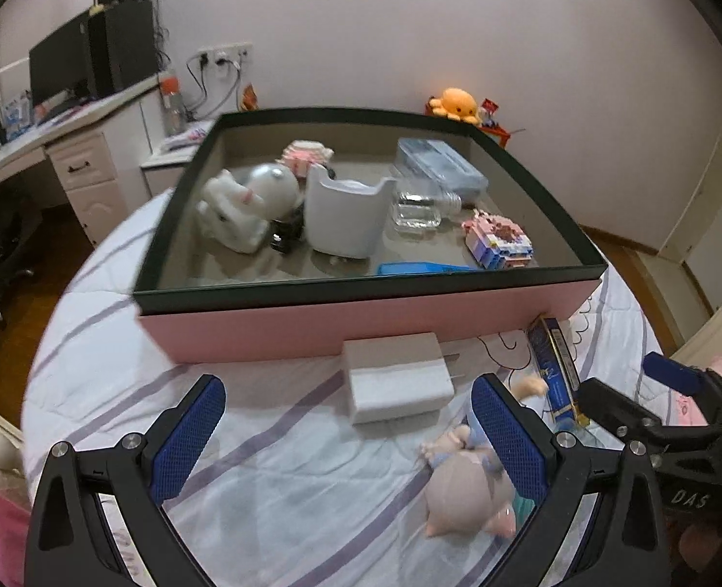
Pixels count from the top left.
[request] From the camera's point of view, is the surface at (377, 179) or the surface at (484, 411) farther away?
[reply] the surface at (377, 179)
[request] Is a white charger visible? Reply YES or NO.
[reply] YES
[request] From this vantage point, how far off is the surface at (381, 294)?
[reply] 0.126m
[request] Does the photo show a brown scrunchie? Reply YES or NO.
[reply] NO
